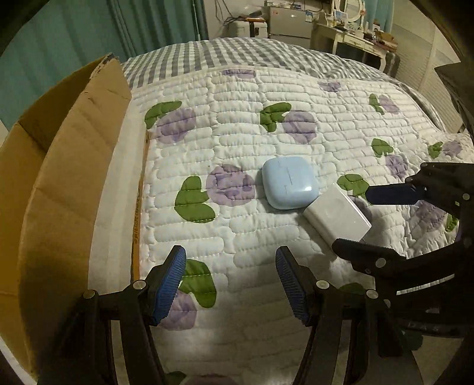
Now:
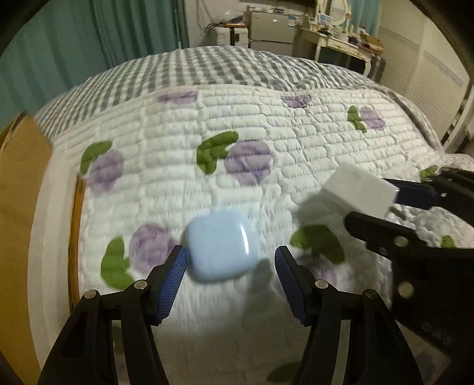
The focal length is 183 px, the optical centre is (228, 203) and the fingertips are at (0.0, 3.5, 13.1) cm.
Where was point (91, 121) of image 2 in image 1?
[153, 87]
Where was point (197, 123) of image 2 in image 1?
[258, 94]
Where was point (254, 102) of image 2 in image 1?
[299, 83]
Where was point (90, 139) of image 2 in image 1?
[154, 101]
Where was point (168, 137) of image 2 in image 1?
[237, 101]
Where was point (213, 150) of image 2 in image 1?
[272, 115]
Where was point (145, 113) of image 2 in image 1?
[212, 82]
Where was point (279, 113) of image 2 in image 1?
[318, 94]
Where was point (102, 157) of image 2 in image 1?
[170, 114]
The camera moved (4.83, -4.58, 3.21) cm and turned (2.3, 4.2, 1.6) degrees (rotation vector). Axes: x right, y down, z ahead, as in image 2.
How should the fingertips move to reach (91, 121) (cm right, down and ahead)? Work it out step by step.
Same point in image 1: (153, 87)
Lens distortion: too large to triangulate
Depth ≈ 16.2 cm
Right of the camera ≈ -16.9 cm
Down from the camera ≈ -10.1 cm
From the fingertips = (right, down, depth) - fingertips = (-16.9, -10.1, 16.2) - (0.0, 3.5, 13.1) = (-16.9, -13.6, 3.1) cm
Would closing now pinch that exact spot? no
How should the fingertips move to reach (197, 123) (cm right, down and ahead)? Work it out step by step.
Same point in image 1: (258, 94)
Lens distortion: too large to triangulate
Depth ≈ 16.3 cm
Right of the camera ≈ -3.1 cm
Down from the camera ≈ -7.7 cm
From the fingertips = (right, down, depth) - fingertips = (-3.1, -7.7, 16.3) - (0.0, 3.5, 13.1) = (-3.1, -11.2, 3.2) cm
Would closing now pinch that exact spot? no
